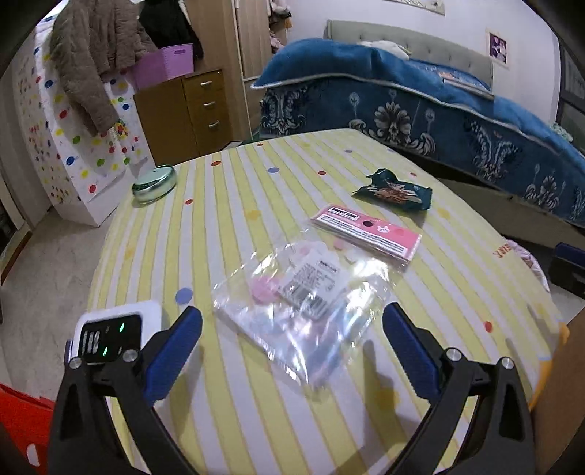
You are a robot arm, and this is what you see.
From where the picture was taken, the spot at pixel 270,244 is about 7 inches away.
The spot at pixel 189,288 has a depth from the camera of 6 inches.
The segment joining the spot at pixel 189,288 and the spot at pixel 240,184 has a length of 6 inches.
From where the picture was taken, the spot at pixel 240,121 is about 54 inches away.
Depth comparison of the spot at pixel 354,59 and the spot at pixel 447,238: the farther is the spot at pixel 354,59.
The spot at pixel 323,221 lies at roughly 8 inches from the camera.
In the real scene, the spot at pixel 240,121 and the spot at pixel 323,221 are separated by 60 inches, point to point.
The estimated distance from the spot at pixel 270,244 to the spot at pixel 354,59 is 18 inches.
